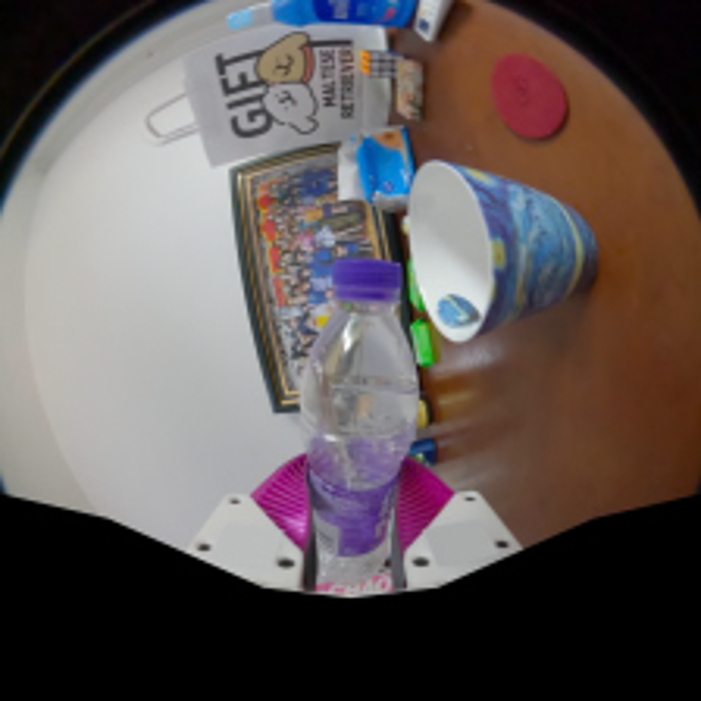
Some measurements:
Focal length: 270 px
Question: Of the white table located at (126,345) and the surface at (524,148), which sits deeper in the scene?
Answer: white table located at (126,345)

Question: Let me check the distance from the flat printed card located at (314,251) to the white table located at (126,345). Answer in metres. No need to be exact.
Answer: 0.64

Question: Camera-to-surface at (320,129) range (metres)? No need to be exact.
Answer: 0.38

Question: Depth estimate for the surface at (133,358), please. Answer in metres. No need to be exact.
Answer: 0.62

